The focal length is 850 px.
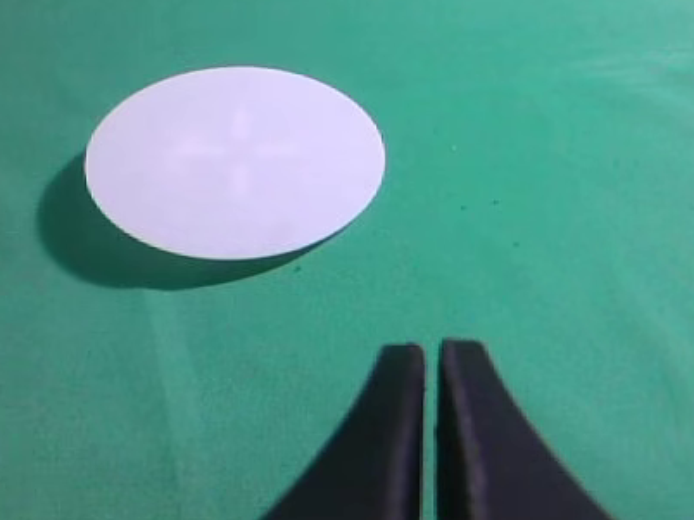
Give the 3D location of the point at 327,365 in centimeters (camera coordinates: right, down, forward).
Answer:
(-0.6, 3.4, 28.0)

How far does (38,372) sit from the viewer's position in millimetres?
290

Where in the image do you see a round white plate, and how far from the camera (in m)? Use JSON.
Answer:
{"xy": [233, 161], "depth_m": 0.348}

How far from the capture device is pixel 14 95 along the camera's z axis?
15.97 inches

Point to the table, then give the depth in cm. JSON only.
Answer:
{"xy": [593, 196], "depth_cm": 32.2}

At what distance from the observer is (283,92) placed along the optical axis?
0.378 m

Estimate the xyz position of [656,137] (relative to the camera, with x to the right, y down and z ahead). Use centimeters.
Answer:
(12.9, -5.1, 34.2)

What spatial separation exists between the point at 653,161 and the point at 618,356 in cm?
10.1

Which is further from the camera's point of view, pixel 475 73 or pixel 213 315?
pixel 475 73

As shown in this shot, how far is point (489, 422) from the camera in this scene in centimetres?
9.4

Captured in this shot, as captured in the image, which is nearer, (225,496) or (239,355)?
(225,496)

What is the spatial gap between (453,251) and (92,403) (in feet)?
0.427

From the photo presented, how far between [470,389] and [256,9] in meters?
0.382

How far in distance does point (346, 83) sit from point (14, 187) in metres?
0.147

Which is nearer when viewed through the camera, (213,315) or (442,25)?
(213,315)

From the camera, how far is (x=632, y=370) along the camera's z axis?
0.265 m

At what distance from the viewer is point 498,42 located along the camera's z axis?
40.5 cm

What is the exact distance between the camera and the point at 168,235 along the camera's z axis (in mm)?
318

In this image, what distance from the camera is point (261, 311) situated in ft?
0.981
